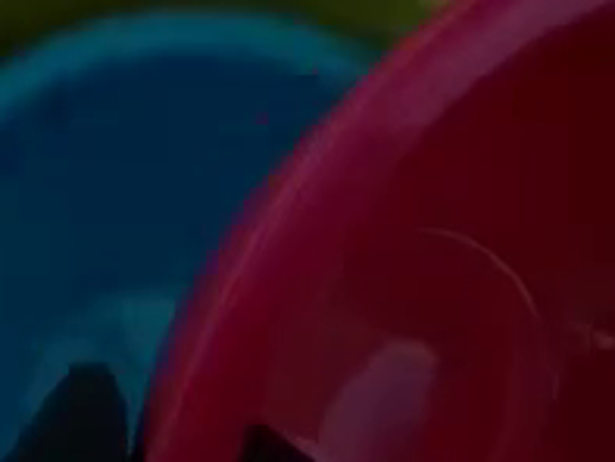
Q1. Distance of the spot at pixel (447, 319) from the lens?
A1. 13.2 centimeters.

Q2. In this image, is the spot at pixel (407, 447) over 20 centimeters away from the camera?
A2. No.

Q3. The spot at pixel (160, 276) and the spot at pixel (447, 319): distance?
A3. 9.9 centimeters.

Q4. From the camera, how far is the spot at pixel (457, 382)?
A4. 13.5 centimeters.

